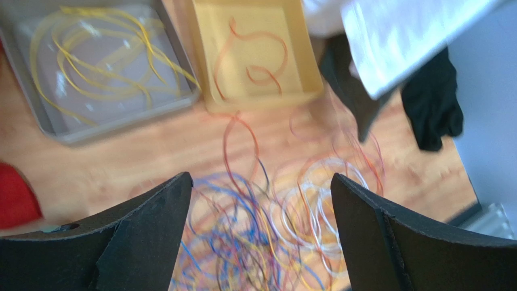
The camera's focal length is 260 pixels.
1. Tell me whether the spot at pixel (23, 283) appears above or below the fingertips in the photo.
below
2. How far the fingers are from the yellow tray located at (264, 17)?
41.3 centimetres
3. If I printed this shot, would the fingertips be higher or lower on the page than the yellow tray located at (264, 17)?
lower
